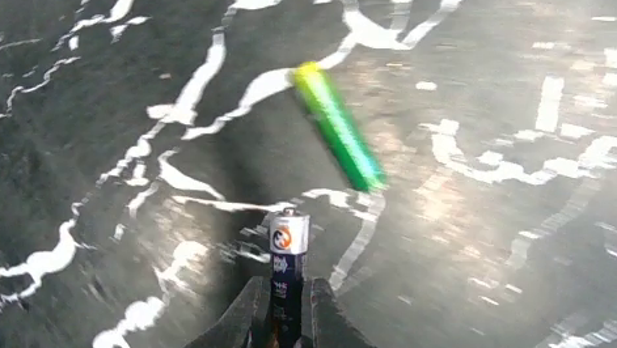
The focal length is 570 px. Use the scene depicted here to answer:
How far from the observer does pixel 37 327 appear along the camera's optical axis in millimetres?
183

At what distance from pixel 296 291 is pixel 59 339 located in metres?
0.093

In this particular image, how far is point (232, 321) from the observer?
0.352 feet

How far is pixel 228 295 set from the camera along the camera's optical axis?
0.186 m

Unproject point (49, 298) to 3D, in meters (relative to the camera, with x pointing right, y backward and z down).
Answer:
(-0.084, -0.183, 0.041)

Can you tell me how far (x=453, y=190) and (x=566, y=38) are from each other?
0.060 meters

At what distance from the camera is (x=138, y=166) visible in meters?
0.180

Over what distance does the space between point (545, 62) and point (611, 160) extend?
0.040 m

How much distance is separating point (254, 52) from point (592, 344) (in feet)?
0.503

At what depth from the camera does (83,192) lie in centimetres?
18.0

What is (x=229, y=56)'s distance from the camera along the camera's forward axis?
17.8cm

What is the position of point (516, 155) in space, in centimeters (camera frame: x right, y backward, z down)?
(6.8, -18.6, -0.6)

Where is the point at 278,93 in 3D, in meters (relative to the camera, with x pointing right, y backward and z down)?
(-0.009, -0.180, -0.025)

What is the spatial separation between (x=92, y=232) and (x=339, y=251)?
80 millimetres

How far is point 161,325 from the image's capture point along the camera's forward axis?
18.5 cm

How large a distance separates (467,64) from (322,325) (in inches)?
4.38

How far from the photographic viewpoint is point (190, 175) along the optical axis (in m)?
0.181

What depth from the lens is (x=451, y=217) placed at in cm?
18.7
